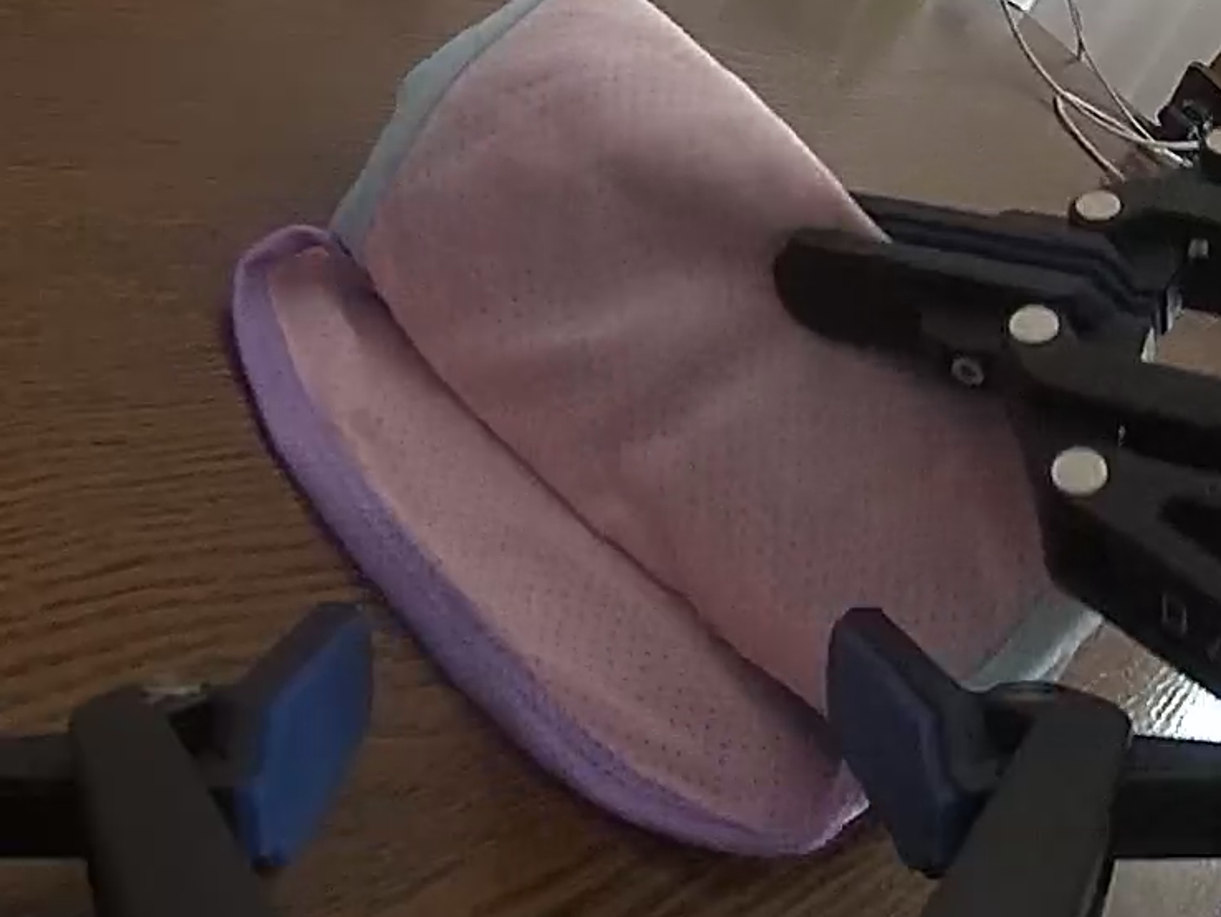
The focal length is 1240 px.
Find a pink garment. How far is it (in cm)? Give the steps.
Location: (553, 403)
Edges: (435, 651), (858, 210)
Span in pixels = sqrt((858 - 435)**2 + (651 - 210)**2) = 611 px
Physical span ~ 9.6 cm
Depth = focal length * physical span / span in pixels = 1240 * 9.6 / 611 = 19.5 cm
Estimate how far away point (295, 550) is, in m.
0.186
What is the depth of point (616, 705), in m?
0.186
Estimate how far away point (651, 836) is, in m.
0.177
